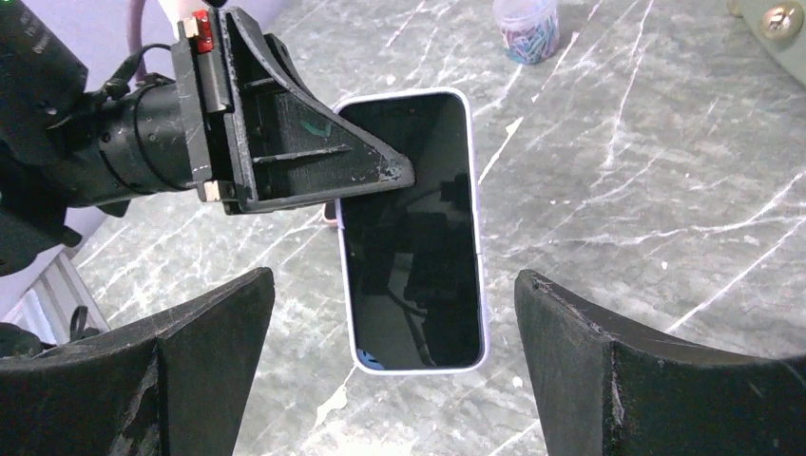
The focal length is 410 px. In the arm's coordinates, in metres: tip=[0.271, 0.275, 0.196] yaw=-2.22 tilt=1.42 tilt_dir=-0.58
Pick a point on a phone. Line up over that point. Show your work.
Phone: at (410, 228)
Going straight down, the gripper lands at: (466, 337)
Offset right in the picture ≈ -0.016 m
Offset up in the picture ≈ 0.049 m
Picture right, in the arm's axes = (cos(yaw), sin(yaw)) = (cos(-2.22), sin(-2.22)) = (-0.605, -0.797)
Picture up, in the arm's axes = (-sin(yaw), cos(yaw)) = (0.797, -0.605)
Move = offset right × picture right + offset up × picture up = -0.016 × (-0.605, -0.797) + 0.049 × (0.797, -0.605) = (0.049, -0.017) m
New position = tip + move = (0.271, 0.275) + (0.049, -0.017) = (0.320, 0.258) m
Distance to move = √(0.049² + (-0.017)²) = 0.052 m
Lined up to begin with (within 0.02 m)? 0.052 ≥ 0.02, so no
